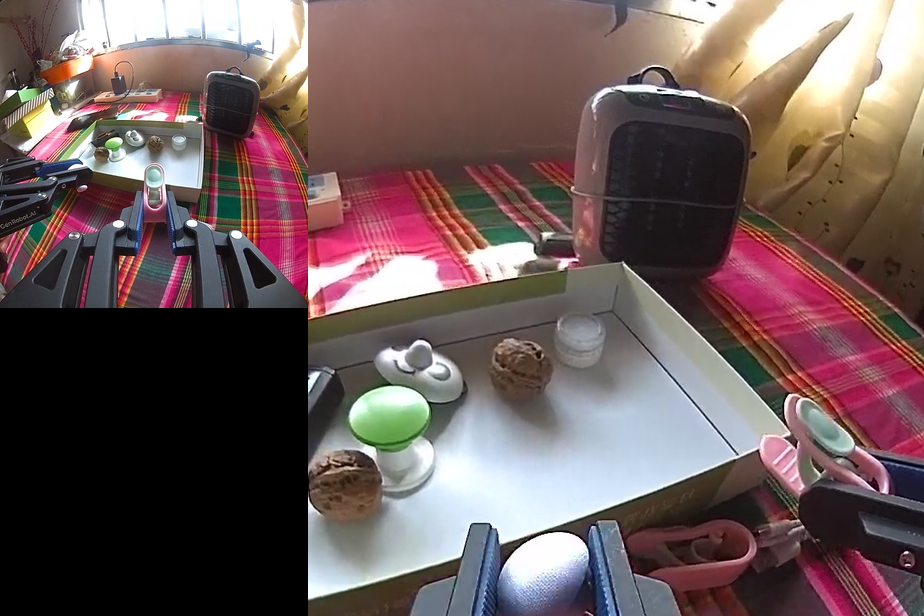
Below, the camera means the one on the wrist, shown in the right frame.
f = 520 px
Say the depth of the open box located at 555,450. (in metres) ~0.227 m
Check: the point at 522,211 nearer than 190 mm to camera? no
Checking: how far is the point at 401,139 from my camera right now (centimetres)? ~51.6 cm
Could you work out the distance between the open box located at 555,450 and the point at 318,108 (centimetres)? ~45.7 cm
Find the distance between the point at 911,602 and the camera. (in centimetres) ~18.9 cm
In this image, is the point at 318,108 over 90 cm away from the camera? no
